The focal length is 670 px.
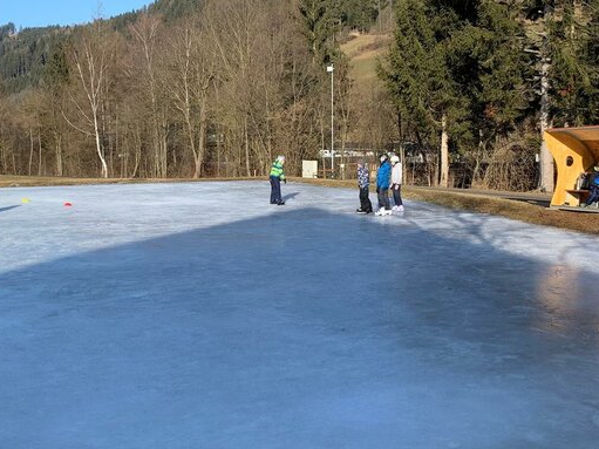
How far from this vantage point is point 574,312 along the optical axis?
7.50 metres

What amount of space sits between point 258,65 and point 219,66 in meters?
4.85

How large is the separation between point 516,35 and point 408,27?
398 inches

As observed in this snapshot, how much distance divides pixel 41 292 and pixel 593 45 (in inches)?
900

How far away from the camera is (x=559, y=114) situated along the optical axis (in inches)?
1075

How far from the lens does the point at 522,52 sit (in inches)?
1116

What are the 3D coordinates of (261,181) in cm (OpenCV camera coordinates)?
(-207, -244, 3766)

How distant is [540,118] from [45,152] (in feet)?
207

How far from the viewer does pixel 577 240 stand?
1348 centimetres

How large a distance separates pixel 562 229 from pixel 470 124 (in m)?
17.8

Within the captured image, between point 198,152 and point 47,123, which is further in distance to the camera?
point 47,123

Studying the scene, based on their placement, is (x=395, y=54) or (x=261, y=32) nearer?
(x=395, y=54)

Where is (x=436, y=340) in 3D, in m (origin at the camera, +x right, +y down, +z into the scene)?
(1.35, 1.14, 6.51)

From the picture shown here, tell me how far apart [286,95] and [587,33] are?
30331 millimetres

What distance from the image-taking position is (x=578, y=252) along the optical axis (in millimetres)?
11929

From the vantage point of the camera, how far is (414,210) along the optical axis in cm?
2058

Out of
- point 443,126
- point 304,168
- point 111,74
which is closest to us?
point 443,126

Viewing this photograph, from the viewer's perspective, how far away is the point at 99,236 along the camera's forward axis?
14.2 meters

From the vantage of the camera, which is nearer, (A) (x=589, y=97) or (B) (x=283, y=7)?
(A) (x=589, y=97)

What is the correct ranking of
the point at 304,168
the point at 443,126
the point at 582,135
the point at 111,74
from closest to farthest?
the point at 582,135 < the point at 443,126 < the point at 304,168 < the point at 111,74

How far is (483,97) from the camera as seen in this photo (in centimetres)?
2939

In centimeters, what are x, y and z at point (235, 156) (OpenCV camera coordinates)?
(-520, -555, 5477)

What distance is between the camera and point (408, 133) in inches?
1764
